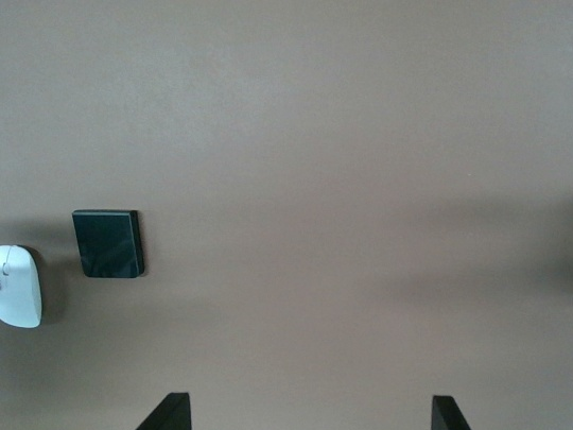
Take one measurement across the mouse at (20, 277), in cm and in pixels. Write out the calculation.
Physical size ≈ 10.3 cm
Opposite edges: (20, 246), (20, 326)
Size in pixels = 326 - 246 = 80 px
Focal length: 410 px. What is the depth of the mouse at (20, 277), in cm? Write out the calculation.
Depth = focal length × physical size / size in pixels = 410 × 10.3 / 80 = 52.8 cm
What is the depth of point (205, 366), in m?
0.556
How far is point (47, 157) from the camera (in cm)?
48.4
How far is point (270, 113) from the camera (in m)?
0.457
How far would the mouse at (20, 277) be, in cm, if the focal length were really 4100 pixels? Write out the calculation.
Depth = focal length × physical size / size in pixels = 4100 × 10.3 / 80 = 527.9 cm
